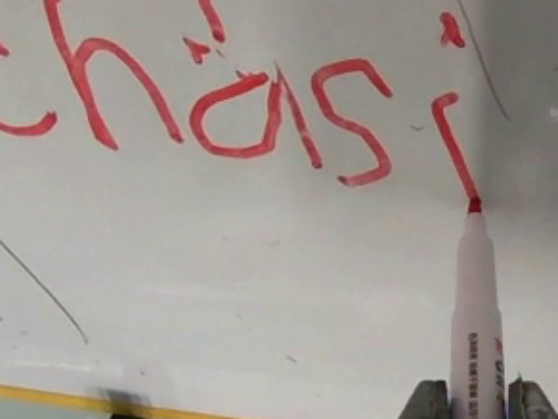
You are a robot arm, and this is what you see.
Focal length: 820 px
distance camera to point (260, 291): 0.221 m
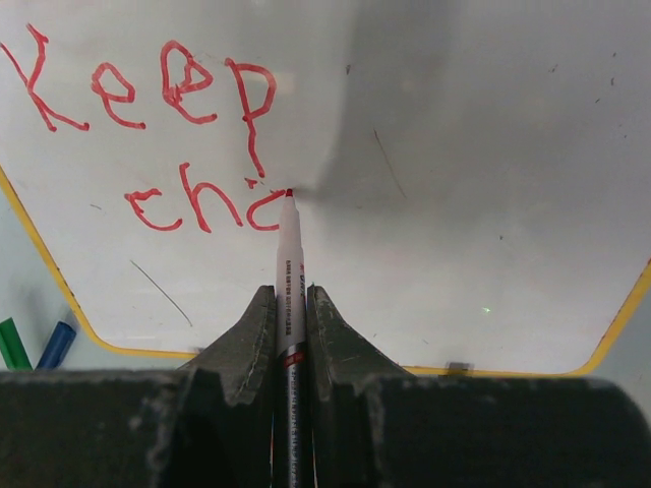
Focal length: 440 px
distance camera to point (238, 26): 0.147 m
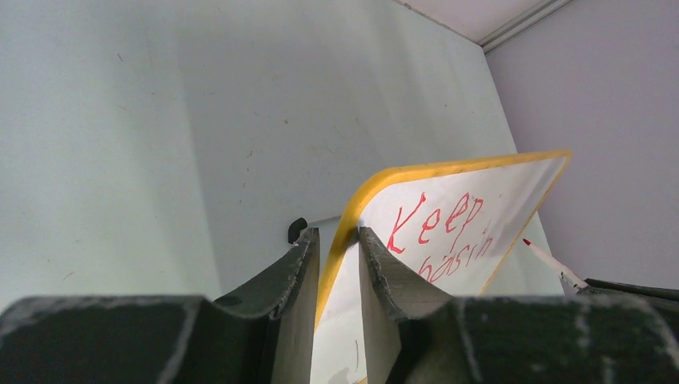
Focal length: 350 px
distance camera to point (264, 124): 0.326 m
